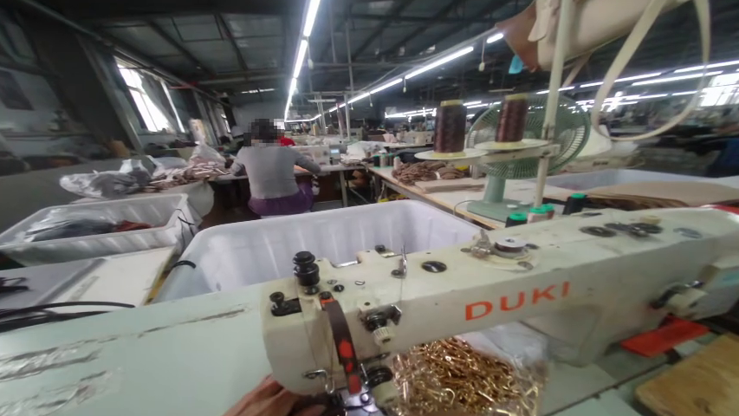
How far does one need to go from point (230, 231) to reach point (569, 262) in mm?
1119

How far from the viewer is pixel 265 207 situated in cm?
178.5

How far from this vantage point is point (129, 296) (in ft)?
1.872

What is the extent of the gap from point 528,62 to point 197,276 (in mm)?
1056

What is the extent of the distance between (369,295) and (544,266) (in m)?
0.158

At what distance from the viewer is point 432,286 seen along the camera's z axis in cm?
21.1

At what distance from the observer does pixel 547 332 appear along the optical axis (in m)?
0.327

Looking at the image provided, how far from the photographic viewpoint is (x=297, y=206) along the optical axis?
1897mm

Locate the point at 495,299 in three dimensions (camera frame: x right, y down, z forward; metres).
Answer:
(0.104, 0.101, 0.220)

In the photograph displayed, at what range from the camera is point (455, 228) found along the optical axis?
1082 millimetres

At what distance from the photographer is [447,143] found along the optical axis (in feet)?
1.591

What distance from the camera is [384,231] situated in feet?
4.307

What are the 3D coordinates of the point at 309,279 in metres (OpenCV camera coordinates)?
(-0.049, 0.076, 0.209)

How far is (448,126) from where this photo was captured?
47.2 centimetres

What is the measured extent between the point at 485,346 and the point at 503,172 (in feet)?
2.645

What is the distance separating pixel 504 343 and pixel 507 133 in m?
0.460

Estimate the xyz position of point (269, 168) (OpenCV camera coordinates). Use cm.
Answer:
(-61.5, -31.9, 163.8)
